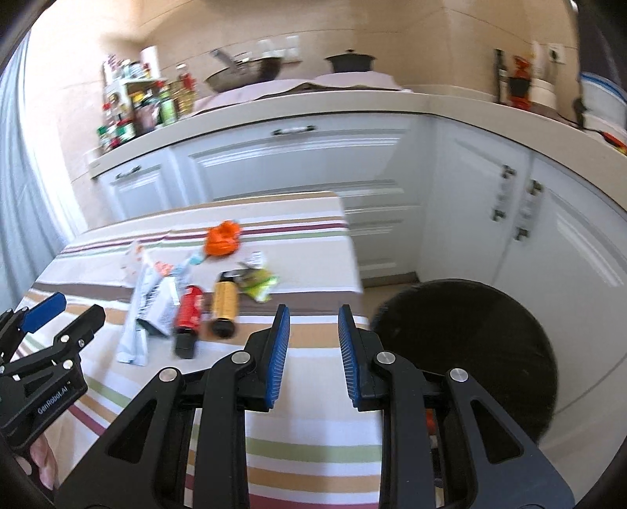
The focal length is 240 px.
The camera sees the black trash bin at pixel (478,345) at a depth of 29.3 centimetres.
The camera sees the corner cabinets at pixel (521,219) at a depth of 30.7 centimetres.
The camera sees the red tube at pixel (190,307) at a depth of 19.2 centimetres.
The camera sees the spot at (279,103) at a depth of 55.2 centimetres.
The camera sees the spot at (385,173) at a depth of 69.9 centimetres.
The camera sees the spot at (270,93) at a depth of 57.5 centimetres.
